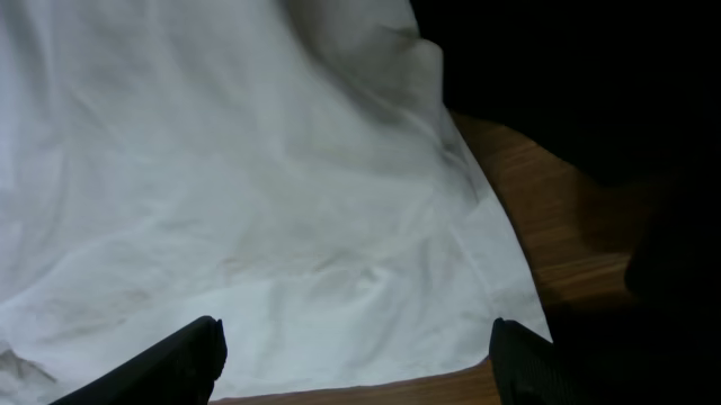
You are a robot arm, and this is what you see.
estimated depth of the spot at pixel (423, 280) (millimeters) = 210
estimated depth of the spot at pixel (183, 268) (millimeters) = 233
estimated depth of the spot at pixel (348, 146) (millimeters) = 166
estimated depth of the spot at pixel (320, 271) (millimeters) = 217
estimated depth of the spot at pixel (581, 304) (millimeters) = 204
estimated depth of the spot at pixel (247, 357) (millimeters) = 287
